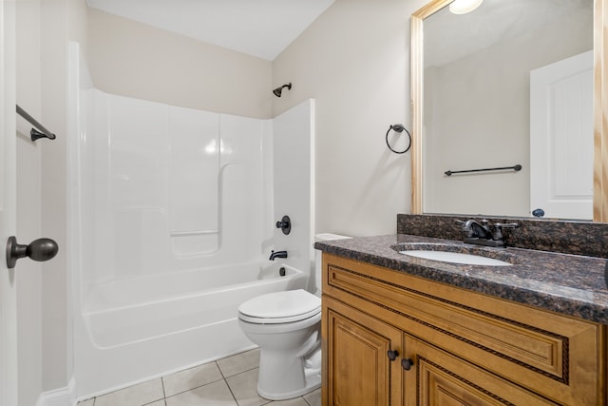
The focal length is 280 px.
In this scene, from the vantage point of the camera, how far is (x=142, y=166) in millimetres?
2293

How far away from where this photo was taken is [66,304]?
147cm

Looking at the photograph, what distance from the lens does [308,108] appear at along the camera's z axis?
7.45 ft

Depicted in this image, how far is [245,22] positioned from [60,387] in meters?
2.71

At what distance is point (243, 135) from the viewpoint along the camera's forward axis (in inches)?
108

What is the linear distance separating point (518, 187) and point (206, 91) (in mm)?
2542

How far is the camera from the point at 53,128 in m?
1.44

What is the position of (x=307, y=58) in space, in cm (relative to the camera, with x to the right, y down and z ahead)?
(3, -123, 238)

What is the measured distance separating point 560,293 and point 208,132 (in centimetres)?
258

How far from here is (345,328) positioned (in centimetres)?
109

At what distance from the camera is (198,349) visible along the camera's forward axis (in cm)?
183

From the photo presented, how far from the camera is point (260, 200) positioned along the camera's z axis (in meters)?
2.84

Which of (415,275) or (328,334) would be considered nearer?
(415,275)

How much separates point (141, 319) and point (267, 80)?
245 centimetres

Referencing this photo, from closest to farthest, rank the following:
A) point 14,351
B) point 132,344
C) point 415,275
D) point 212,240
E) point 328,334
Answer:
point 14,351, point 415,275, point 328,334, point 132,344, point 212,240

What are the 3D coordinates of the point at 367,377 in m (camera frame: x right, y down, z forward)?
(0.22, 0.61, 0.98)

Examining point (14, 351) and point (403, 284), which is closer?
point (14, 351)

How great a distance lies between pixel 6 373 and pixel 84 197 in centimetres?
170

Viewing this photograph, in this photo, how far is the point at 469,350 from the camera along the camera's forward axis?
0.69 meters

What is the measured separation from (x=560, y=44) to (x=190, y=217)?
256 centimetres

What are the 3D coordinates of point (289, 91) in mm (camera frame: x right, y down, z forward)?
(-139, -1052, 2650)

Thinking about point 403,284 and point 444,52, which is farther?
point 444,52

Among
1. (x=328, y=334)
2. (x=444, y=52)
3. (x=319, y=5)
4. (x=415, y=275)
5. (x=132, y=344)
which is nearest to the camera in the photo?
(x=415, y=275)
